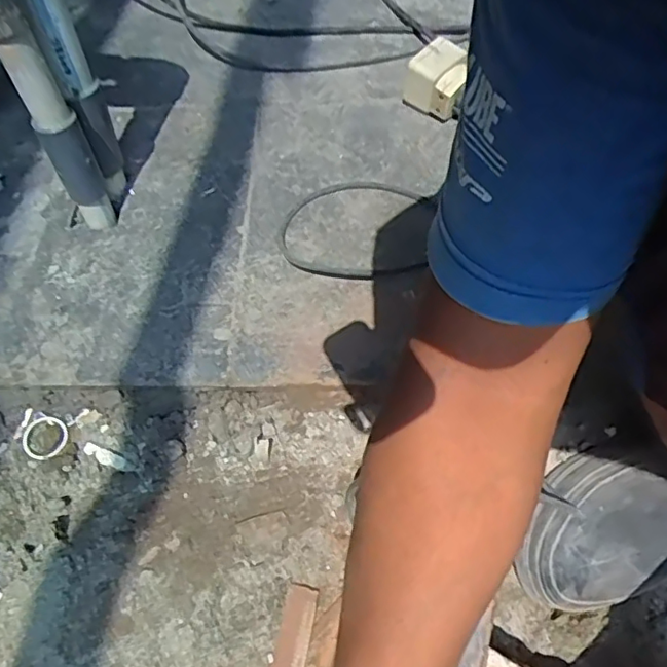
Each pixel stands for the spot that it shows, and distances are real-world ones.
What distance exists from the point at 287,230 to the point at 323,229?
0.126 ft

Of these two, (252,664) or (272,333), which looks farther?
(272,333)

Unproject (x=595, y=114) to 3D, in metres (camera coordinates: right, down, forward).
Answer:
(0.084, -0.070, 0.201)

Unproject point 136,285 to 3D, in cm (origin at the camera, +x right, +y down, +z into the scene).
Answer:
(-20.2, -4.9, 61.9)

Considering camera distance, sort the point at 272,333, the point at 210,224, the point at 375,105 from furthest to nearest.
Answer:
the point at 375,105 → the point at 210,224 → the point at 272,333

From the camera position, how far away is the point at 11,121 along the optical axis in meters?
0.766

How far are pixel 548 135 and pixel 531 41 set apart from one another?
0.030 m

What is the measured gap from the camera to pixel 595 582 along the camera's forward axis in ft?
1.550

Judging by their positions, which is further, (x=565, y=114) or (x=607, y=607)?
(x=607, y=607)

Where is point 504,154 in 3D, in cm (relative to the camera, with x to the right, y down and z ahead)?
(6.2, -6.4, 22.4)

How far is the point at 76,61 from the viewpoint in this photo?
567mm

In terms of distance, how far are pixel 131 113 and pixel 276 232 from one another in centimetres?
29.7

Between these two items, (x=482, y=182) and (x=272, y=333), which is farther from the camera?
(x=272, y=333)

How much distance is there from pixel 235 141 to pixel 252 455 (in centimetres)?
38.6

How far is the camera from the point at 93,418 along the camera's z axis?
1.931ft

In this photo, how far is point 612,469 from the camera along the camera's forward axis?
50.7 centimetres

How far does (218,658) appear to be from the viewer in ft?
1.506

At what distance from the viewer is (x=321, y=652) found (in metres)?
0.464

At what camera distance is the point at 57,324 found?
1.941 ft

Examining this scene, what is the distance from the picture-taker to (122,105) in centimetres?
78.5

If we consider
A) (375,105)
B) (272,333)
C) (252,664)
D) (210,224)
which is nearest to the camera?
(252,664)

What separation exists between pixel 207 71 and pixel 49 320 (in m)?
0.415

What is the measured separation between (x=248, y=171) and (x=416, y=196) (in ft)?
0.644
